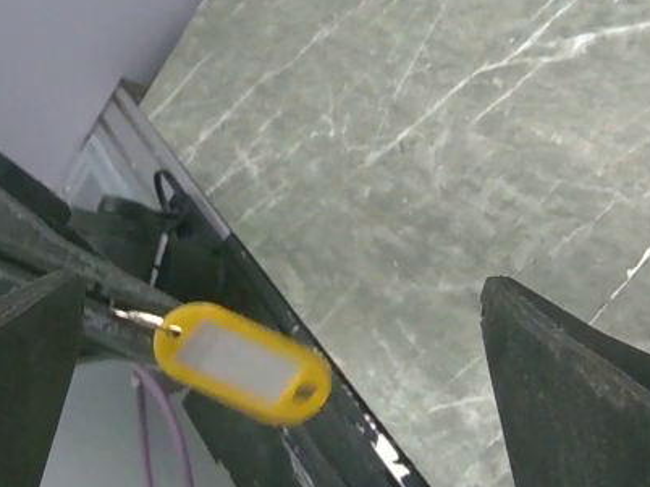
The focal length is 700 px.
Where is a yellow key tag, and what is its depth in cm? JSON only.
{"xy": [228, 356], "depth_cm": 17.2}
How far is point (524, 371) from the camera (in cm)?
11.8
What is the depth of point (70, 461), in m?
0.66
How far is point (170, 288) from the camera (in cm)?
52.2
